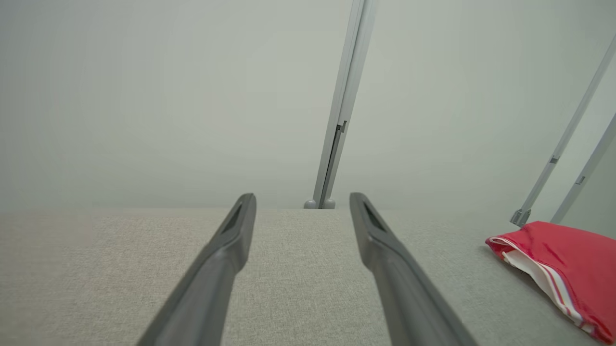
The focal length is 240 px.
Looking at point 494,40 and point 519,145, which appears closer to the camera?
point 494,40

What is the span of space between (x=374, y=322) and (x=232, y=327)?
0.138 m

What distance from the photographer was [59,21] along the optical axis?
0.426 m

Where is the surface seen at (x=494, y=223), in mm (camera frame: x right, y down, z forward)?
(441, 97, 547)

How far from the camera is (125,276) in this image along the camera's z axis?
242 mm

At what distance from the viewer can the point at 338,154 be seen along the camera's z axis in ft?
2.418

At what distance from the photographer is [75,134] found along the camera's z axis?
514mm

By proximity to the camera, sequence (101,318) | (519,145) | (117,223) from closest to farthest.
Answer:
(101,318)
(117,223)
(519,145)

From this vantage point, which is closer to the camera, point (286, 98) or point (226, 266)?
point (226, 266)

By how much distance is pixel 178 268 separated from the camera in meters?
0.263

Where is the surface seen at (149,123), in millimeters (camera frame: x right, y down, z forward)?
(-377, -141, 551)

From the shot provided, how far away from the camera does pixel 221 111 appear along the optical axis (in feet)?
1.926

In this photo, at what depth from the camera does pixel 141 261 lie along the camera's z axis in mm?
266

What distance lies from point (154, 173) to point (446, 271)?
0.667 meters

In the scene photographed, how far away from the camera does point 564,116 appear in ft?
2.955

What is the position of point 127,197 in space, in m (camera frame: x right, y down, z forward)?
(-0.472, 0.040, 0.602)

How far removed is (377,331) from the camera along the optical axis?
22.9 centimetres

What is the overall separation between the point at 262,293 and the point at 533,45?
3.586 ft

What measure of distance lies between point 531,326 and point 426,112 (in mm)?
637

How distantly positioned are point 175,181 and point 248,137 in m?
0.227

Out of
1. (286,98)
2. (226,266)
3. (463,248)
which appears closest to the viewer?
(226,266)

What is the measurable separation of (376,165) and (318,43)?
16.11 inches

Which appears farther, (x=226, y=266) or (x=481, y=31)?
(x=481, y=31)
